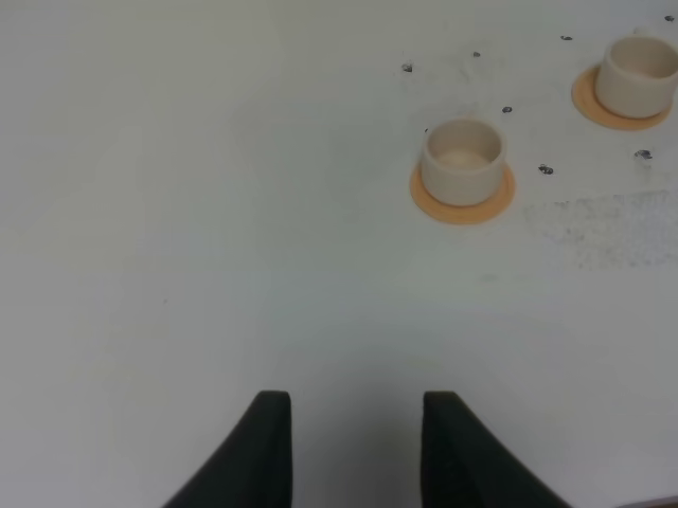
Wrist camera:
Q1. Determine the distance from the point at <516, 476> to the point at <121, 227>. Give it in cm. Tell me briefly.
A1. Between the point at <516, 476> and the point at <121, 227>, the distance is 41.1 cm.

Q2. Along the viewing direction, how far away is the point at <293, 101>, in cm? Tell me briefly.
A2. The depth of the point at <293, 101> is 52.6 cm.

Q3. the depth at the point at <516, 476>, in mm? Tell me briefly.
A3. The distance between the lens and the point at <516, 476> is 90 mm.

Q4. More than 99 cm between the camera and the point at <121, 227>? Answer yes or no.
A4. no

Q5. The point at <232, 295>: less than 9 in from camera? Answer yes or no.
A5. no

